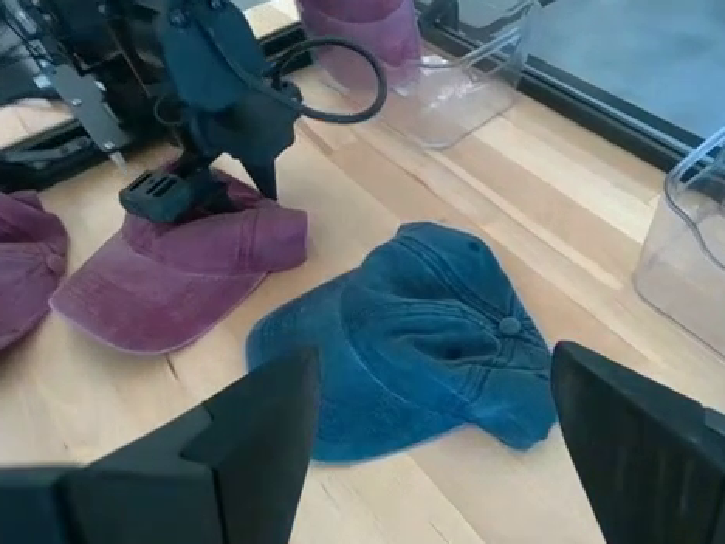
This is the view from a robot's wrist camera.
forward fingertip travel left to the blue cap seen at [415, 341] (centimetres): 22.3
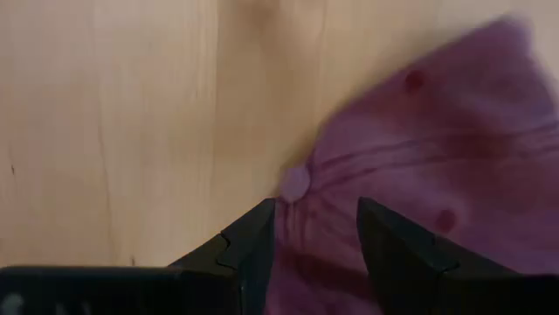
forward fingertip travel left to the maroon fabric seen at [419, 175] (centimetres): 2.6
